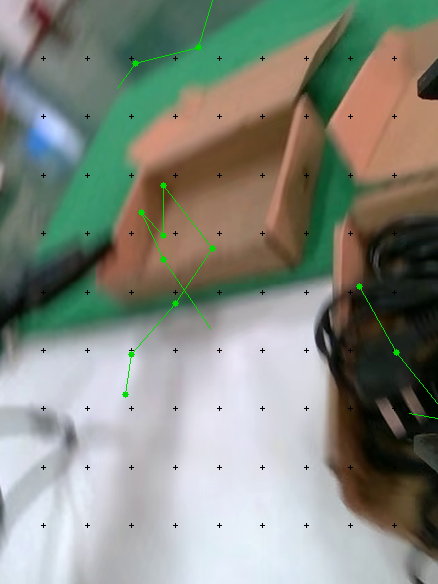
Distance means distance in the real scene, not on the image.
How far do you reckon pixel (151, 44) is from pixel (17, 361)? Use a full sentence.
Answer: In the real scene, pixel (151, 44) and pixel (17, 361) are separated by 3.338 m, point to point.
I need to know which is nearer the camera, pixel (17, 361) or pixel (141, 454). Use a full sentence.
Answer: Of pixel (17, 361) and pixel (141, 454), the one in front from the camera's view is pixel (141, 454).
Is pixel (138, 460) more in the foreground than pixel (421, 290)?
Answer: No.
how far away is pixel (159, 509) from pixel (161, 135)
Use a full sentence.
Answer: A straight line from pixel (161, 135) to pixel (159, 509) would be 0.476 m long.
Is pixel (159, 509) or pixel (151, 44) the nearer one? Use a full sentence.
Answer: Of pixel (159, 509) and pixel (151, 44), the camera is closer to pixel (159, 509).
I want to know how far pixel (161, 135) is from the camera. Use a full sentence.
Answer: The distance from the camera to pixel (161, 135) is 0.660 m.
